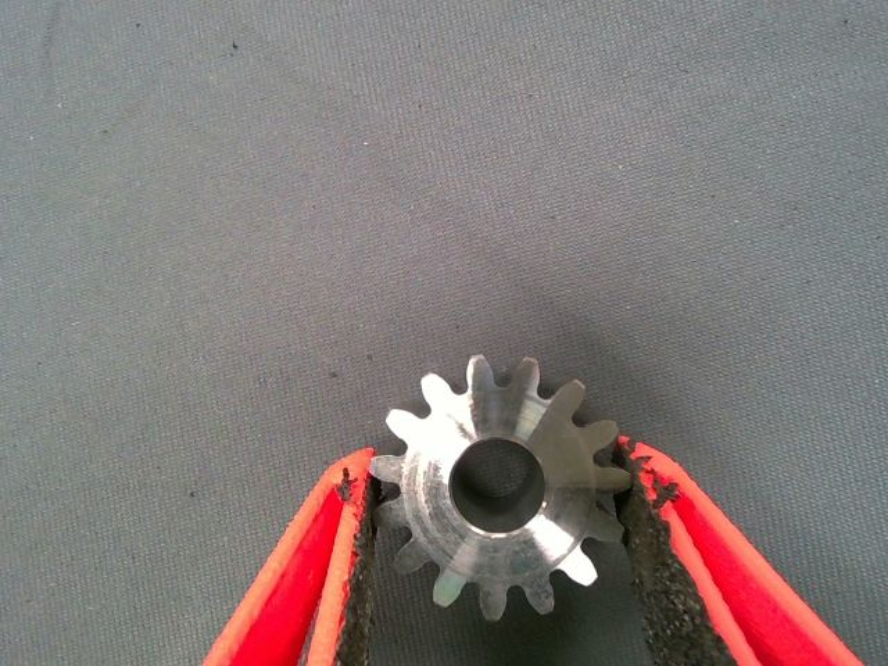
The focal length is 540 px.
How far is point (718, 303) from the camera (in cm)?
10.9
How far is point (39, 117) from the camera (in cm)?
11.4
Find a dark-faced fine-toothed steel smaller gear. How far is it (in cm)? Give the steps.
Pixel: (497, 544)
Edges: (471, 582), (537, 364)
Apparent size = sqrt((537 - 471)^2 + (582 - 364)^2) = 228 px
True size ≈ 3.6 cm
Depth = focal length * true size / apparent size = 540 * 3.6 / 228 = 8.5 cm
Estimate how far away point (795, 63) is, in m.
0.11
